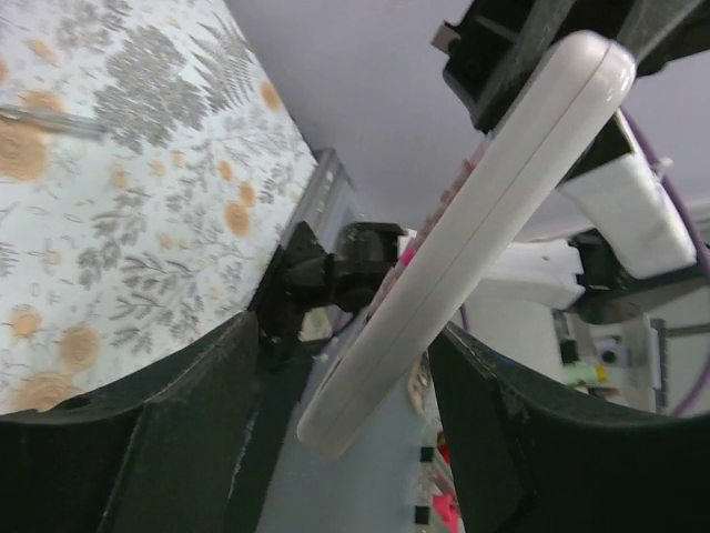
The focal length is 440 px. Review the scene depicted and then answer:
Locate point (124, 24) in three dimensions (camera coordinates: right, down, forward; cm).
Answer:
(-20.4, -22.5, 39.5)

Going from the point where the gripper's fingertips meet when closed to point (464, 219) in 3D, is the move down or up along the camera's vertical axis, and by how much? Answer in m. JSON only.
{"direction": "up", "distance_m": 0.029}

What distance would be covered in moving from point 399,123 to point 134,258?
1.535ft

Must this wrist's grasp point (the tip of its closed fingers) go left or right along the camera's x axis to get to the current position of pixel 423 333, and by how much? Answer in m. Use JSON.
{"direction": "right", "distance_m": 0.021}

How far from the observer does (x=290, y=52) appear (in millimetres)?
629

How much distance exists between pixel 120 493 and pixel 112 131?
0.370 meters

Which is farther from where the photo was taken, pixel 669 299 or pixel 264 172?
pixel 264 172

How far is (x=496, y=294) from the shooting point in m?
0.466

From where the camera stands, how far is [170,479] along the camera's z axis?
7.7 centimetres

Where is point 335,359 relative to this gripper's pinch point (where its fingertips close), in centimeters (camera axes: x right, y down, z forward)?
(-1.4, 10.4, 45.1)

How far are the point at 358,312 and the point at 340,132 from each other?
0.350 m

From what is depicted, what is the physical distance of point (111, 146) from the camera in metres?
0.356

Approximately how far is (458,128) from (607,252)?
0.311 metres

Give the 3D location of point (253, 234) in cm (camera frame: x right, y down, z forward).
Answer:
(-10.6, -4.1, 50.0)

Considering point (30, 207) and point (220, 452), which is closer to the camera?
point (220, 452)

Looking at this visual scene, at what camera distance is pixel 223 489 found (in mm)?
110

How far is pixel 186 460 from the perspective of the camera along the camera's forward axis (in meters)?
0.085

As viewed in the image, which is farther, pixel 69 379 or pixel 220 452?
pixel 69 379

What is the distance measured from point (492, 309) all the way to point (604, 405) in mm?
3120

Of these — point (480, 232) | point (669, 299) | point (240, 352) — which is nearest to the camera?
point (480, 232)

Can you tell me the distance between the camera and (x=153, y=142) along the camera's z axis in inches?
15.61

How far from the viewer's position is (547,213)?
0.722 metres

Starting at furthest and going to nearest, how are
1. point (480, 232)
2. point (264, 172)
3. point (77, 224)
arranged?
point (264, 172) → point (77, 224) → point (480, 232)

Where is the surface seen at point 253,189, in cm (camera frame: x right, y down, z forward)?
(-11.0, -9.6, 51.8)

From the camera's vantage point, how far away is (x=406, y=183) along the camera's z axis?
2.471 ft

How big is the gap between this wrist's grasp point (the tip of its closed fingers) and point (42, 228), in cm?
25.6

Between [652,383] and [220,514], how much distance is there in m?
0.655
